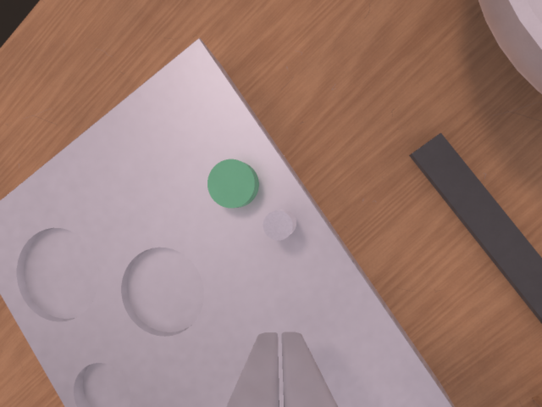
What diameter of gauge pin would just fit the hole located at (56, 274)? Approximately 4.3 centimeters
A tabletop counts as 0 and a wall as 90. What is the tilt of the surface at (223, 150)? Approximately 0°
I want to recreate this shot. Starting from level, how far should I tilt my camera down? Approximately 80°
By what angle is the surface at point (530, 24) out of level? Approximately 0°
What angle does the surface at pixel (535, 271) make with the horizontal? Approximately 0°
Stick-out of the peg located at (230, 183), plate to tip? Approximately 0.8 centimeters
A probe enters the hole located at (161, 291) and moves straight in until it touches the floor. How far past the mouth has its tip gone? Approximately 0.4 centimeters
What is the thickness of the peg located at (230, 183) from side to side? Approximately 1.9 centimeters
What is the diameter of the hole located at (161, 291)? Approximately 3.9 centimeters
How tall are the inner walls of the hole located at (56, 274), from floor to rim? Approximately 0.4 centimeters
